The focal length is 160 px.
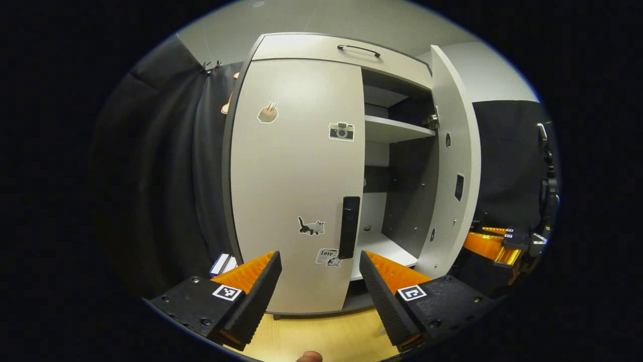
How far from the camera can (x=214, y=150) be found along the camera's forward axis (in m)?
0.610

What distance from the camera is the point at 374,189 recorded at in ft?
2.059

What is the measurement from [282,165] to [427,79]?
1.635 ft

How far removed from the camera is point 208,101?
55.8 cm

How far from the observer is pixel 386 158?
61.3 cm

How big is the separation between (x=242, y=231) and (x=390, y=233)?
55.6cm

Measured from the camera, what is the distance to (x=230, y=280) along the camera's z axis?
0.254 ft

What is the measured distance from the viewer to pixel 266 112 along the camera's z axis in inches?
9.81

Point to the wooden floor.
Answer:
(321, 337)

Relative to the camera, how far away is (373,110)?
566 millimetres

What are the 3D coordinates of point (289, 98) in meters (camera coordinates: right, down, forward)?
(-0.060, -0.177, 0.253)

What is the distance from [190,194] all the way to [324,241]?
2.263ft

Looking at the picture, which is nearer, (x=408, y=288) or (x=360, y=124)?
(x=408, y=288)

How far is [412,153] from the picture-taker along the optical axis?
1.525ft

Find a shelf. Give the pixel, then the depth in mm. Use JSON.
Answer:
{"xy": [392, 131], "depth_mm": 402}

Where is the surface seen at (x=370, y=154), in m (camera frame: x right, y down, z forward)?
(0.191, -0.131, 0.601)

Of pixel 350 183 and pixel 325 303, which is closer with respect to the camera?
pixel 350 183

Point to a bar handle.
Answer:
(358, 49)

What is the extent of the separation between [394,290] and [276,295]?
388 millimetres
